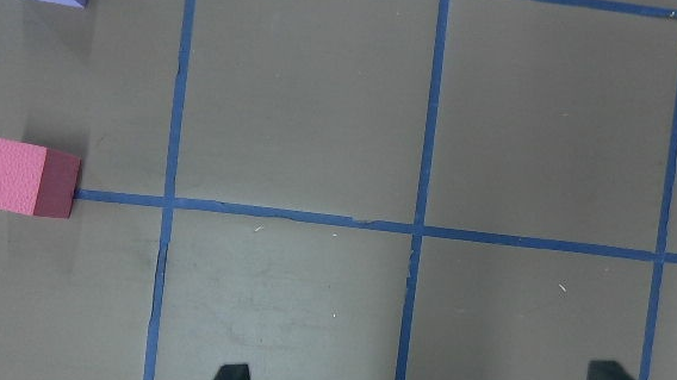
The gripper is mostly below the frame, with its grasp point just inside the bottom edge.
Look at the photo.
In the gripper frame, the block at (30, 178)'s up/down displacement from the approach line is 0.025 m up.
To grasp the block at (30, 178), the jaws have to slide left.
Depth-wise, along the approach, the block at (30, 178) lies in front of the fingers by 0.312 m.
